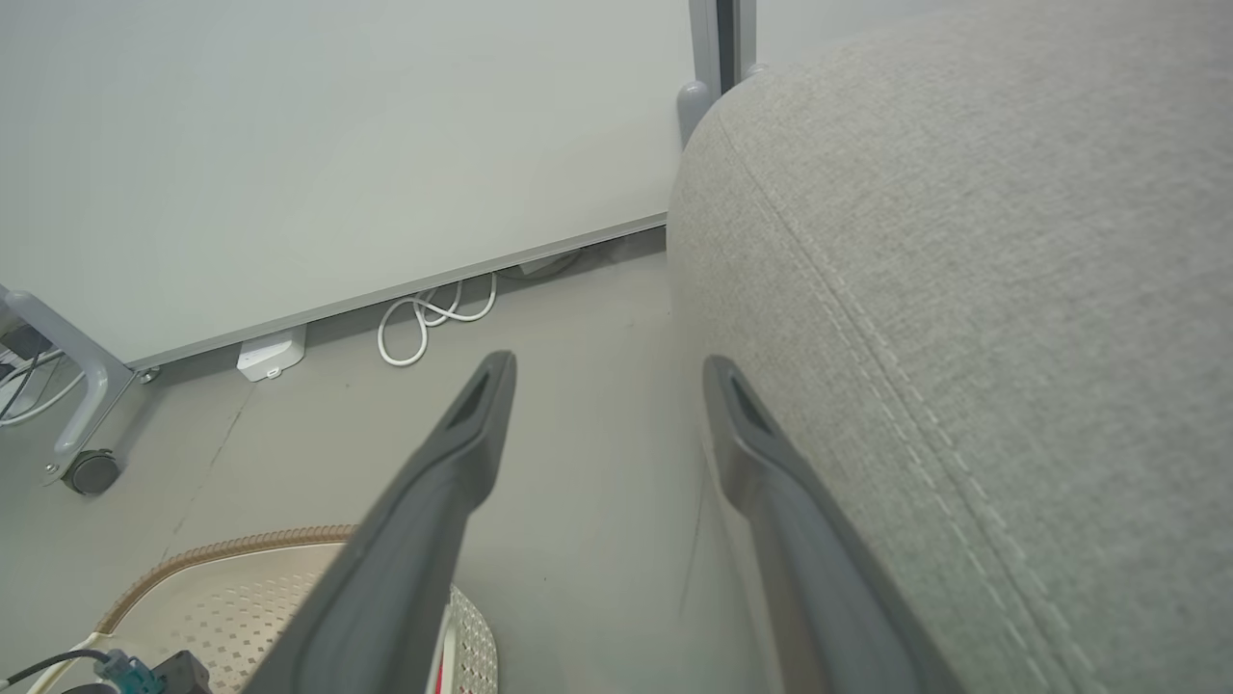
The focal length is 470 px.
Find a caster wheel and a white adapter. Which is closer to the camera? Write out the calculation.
Caster wheel: at (91, 472), depth ~ 64.1 cm
White adapter: at (272, 353), depth ~ 74.2 cm
Compare the depths: 64.1 < 74.2
Closer: caster wheel
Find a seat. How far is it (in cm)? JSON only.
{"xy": [962, 289], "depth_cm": 12.8}
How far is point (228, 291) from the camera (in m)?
0.666
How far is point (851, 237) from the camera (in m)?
0.161
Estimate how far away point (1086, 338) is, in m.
0.105
